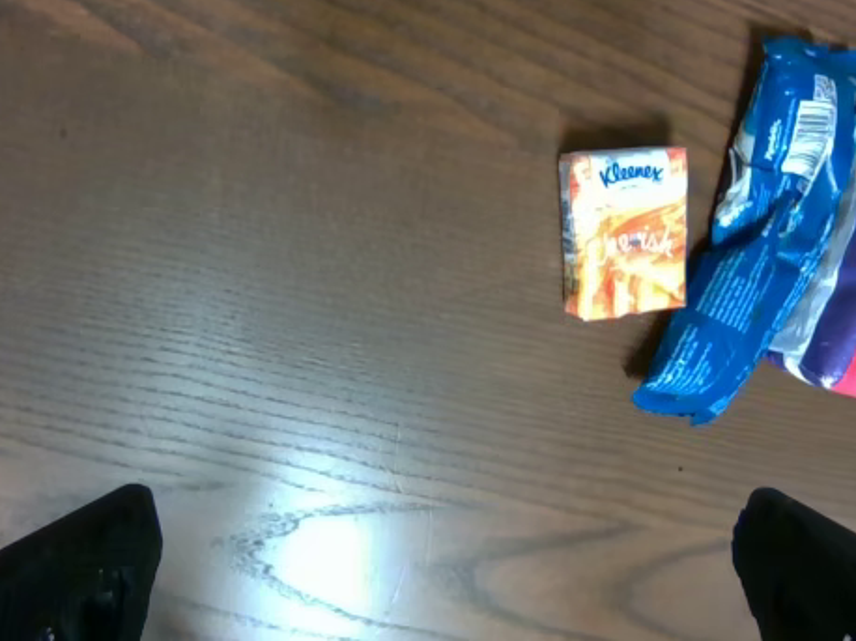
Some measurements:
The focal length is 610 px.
In the camera's frame, with x right, y down, z forward, what is the (x, y, z) position of the orange pack in mm?
(76, -51, 259)
Give three numbers, x, y, z, in mm: the position of the long blue wrapper relative to the camera, with axes x right, y down, z forward.
(156, -73, 268)
